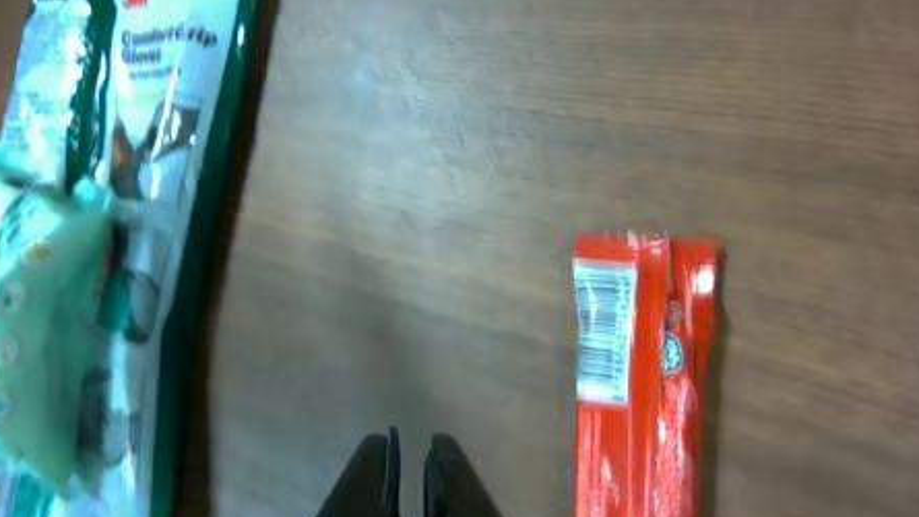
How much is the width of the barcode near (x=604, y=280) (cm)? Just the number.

1.2

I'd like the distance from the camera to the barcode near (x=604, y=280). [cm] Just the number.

16.7

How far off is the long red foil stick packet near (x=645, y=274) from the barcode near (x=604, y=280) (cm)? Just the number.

1.0

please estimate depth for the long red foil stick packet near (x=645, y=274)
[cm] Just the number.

16.2

